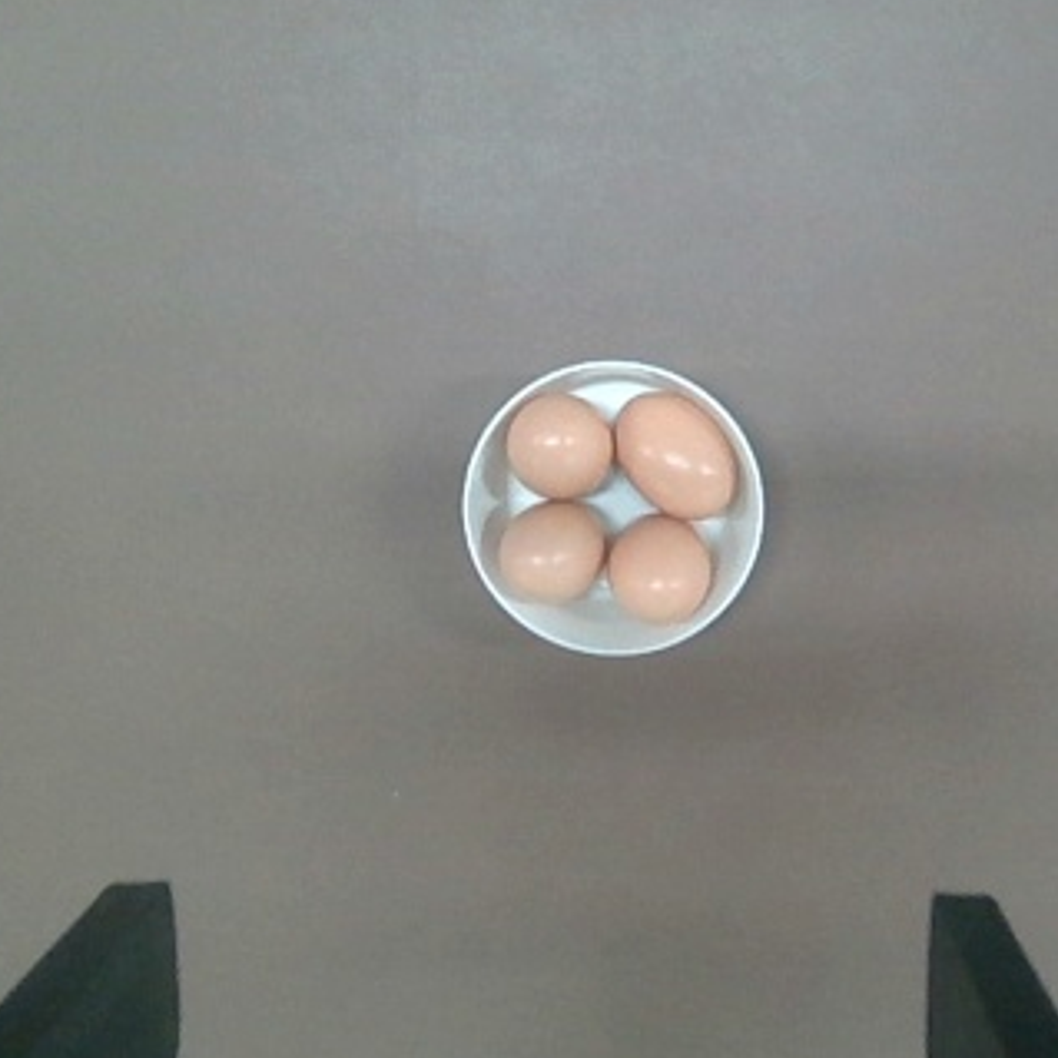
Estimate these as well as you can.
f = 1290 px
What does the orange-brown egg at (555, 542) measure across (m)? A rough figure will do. About 0.04 m.
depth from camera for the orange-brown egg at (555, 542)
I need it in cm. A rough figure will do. About 51 cm.
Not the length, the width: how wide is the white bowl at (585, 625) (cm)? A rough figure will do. About 12 cm.
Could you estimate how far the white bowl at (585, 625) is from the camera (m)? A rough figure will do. About 0.53 m.
